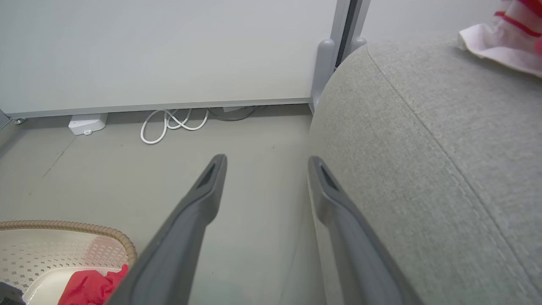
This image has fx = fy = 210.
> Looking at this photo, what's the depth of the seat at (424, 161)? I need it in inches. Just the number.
5.1
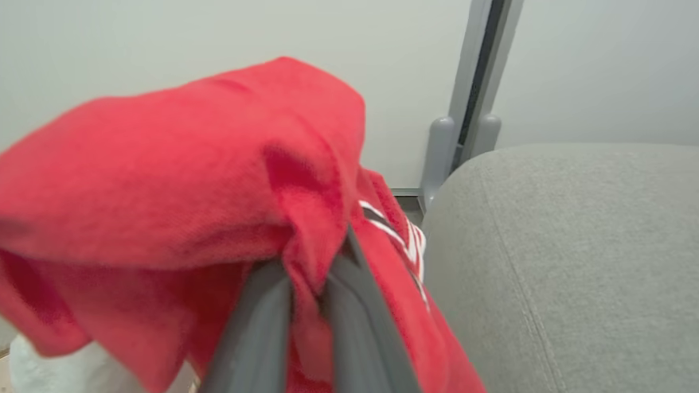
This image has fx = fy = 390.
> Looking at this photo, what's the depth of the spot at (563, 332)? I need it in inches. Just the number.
10.3
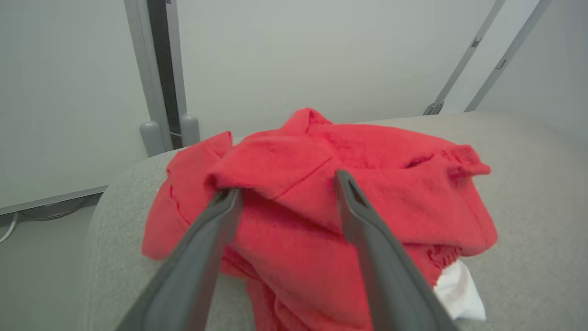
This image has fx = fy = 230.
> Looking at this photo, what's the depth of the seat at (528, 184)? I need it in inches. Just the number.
12.7
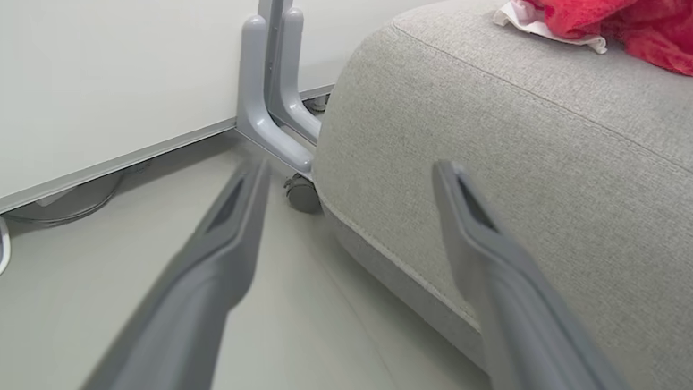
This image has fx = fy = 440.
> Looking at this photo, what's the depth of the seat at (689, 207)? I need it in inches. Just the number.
10.8
